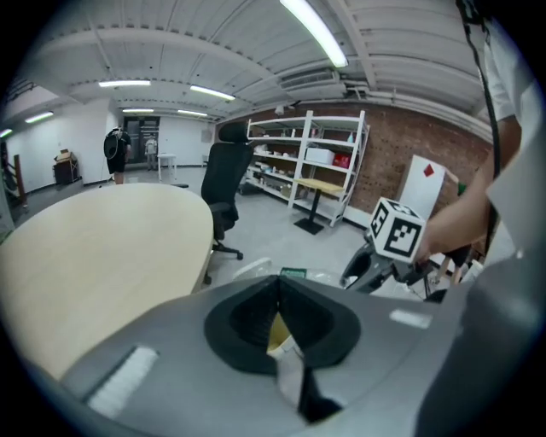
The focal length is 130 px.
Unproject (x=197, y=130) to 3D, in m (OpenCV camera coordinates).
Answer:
(-3.385, -3.826, 4.768)

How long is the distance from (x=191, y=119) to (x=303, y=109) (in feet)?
16.43

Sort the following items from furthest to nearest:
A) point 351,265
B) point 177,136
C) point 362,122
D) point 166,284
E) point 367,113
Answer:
point 177,136, point 367,113, point 362,122, point 351,265, point 166,284

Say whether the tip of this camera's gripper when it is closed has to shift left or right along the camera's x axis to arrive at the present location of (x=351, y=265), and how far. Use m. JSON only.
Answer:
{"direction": "right", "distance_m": 0.157}

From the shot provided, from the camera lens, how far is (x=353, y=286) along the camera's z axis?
182 millimetres

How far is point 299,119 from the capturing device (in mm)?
2043

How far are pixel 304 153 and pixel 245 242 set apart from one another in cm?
182.3

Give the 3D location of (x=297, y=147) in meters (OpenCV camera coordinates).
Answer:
(0.588, -1.559, 2.769)

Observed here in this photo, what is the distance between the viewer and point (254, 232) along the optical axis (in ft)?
4.97

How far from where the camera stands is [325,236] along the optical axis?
1.70m

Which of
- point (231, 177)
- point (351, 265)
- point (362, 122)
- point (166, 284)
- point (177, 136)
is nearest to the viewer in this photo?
point (166, 284)

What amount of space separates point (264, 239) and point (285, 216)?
2.508ft

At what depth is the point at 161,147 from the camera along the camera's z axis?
4097mm

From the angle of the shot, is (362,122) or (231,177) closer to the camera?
(231,177)

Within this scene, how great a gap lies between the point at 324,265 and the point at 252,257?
2.345ft

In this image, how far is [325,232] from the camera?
180.9cm

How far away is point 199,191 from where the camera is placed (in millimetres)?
2576

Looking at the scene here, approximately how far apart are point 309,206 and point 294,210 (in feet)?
0.95

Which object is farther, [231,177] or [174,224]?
[231,177]

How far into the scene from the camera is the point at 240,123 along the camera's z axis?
2.614ft

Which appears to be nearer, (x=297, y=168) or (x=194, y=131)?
(x=297, y=168)

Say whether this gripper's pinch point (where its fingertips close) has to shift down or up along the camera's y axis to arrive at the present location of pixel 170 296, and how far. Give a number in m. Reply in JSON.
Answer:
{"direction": "down", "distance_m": 0.051}

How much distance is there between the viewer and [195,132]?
4.77 metres

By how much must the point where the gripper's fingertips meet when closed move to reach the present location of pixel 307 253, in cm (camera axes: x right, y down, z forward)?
(36.9, 37.0, 119.8)

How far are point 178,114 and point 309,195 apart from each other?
6035mm

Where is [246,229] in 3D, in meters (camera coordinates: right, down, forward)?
(-0.318, 0.185, 1.557)

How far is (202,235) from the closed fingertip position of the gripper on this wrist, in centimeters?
20.4
